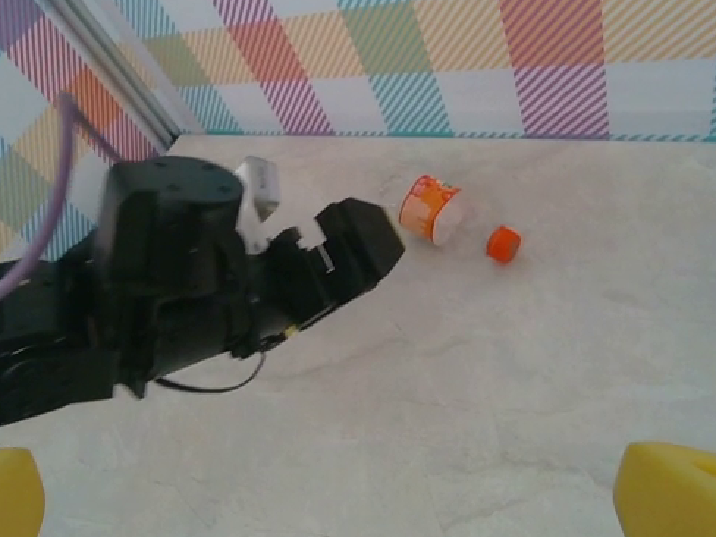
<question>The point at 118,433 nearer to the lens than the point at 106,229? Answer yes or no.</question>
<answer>no</answer>
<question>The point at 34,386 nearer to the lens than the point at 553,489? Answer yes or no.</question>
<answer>yes</answer>
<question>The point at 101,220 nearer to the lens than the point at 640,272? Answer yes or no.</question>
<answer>yes</answer>
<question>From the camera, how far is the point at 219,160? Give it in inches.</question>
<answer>The point at 219,160 sits about 33.3 inches away.</answer>
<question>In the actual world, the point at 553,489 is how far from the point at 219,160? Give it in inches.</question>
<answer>That's roughly 24.9 inches.</answer>
